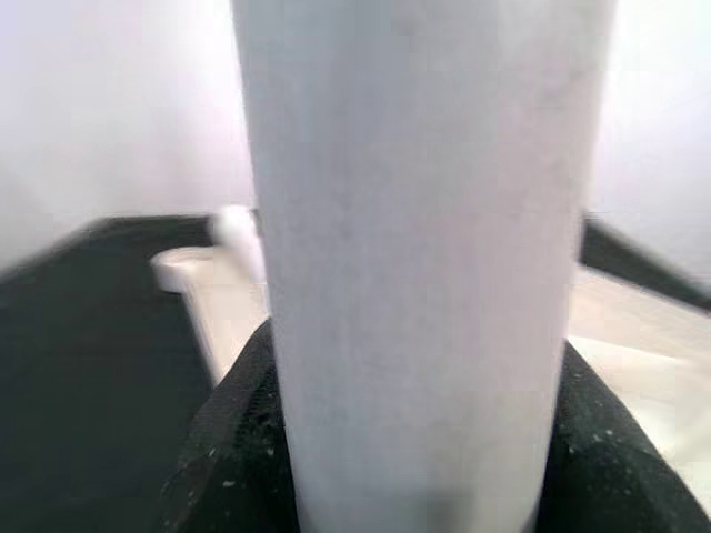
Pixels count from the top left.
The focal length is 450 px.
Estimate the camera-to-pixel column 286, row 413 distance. 2.4 inches
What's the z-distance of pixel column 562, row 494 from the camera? 2.4 inches
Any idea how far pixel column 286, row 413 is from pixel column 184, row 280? 17.9 inches
